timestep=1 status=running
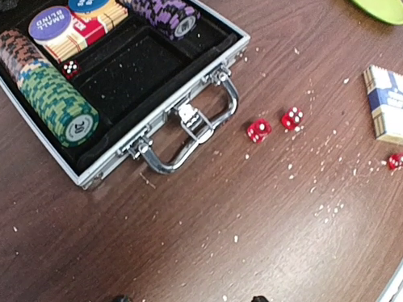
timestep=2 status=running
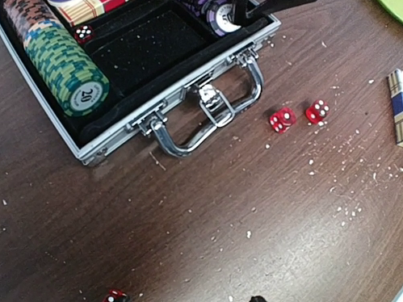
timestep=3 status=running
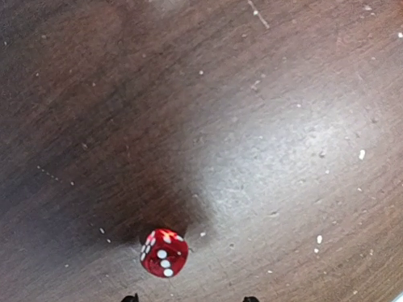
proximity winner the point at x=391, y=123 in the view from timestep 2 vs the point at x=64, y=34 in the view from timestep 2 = the point at x=64, y=34 in the view from timestep 2
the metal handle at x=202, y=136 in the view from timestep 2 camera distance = 207 mm
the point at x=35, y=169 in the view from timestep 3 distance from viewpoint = 99 mm
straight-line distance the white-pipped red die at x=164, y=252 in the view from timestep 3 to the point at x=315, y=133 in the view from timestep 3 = 85 mm
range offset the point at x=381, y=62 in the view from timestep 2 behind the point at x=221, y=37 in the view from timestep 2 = 48 mm
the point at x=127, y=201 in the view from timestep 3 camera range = 109 mm
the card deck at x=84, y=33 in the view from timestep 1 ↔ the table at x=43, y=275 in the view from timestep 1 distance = 231 mm
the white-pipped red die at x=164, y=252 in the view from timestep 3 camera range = 101 mm
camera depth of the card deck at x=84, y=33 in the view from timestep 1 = 240 mm
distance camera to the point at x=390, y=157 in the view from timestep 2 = 237 mm
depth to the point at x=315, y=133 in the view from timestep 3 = 118 mm
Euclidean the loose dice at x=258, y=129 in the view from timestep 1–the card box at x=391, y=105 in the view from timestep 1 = 174 mm
